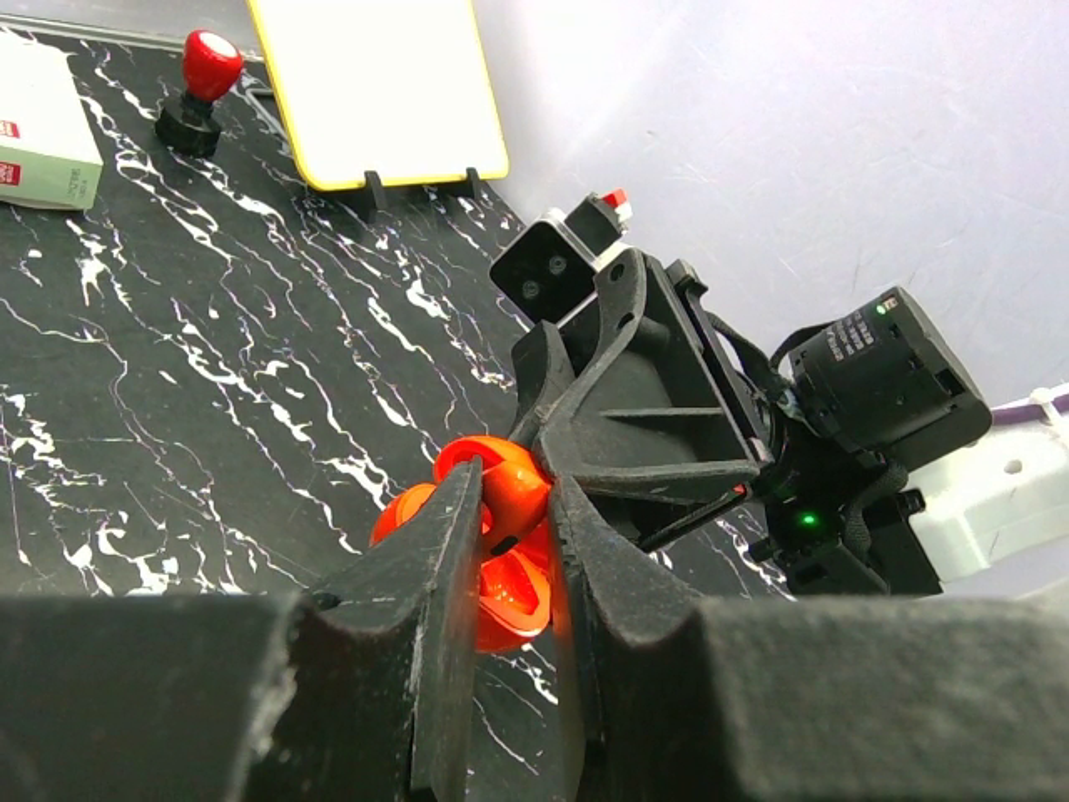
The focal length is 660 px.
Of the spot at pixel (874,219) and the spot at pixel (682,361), the spot at pixel (682,361) is lower.
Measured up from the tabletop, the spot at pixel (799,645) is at 277 mm.
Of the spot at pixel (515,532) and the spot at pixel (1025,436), the spot at pixel (515,532) is lower.
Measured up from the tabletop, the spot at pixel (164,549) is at 0 mm.
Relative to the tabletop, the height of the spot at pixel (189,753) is 260 mm.
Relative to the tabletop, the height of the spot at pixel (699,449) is 197 mm.
